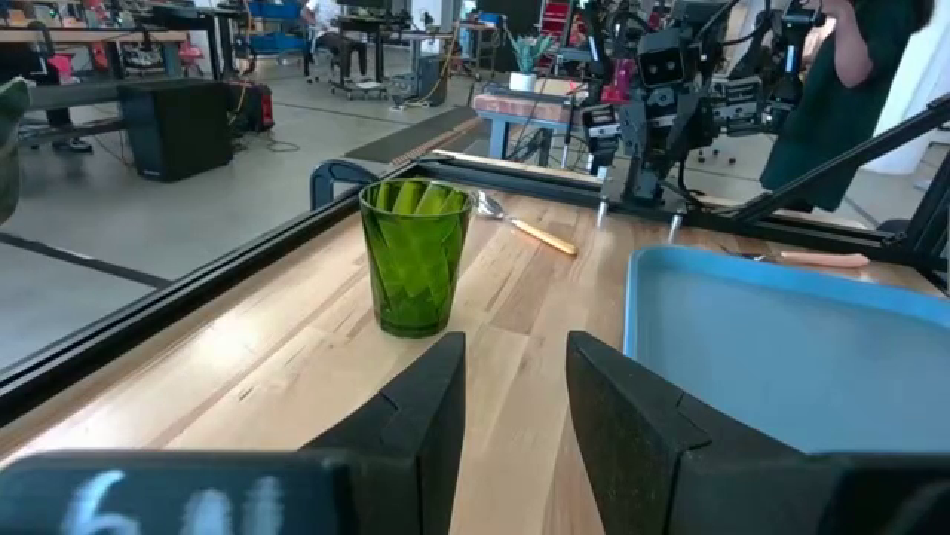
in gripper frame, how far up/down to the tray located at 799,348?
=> Down: 16.2 centimeters
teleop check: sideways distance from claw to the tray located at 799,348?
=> Right: 28.6 centimeters
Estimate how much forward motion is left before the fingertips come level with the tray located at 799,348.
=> 29.5 centimeters
